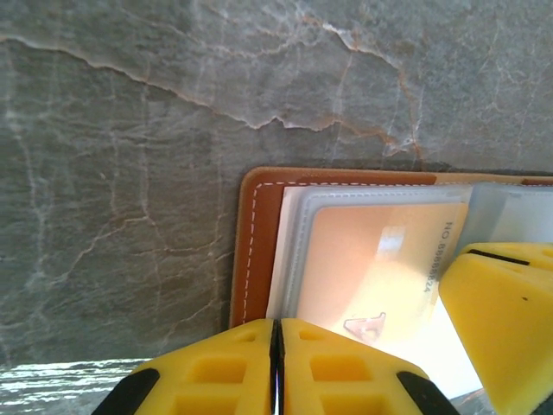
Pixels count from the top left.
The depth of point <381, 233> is 9.4 cm.
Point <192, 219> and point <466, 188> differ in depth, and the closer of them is point <192, 219>.
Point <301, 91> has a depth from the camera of 7.5 cm.
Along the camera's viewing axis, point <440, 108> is 9.4 cm out.
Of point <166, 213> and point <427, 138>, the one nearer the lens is point <166, 213>.
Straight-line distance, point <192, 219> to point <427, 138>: 6.9 cm.
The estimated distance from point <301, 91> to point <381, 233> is 4.5 cm.
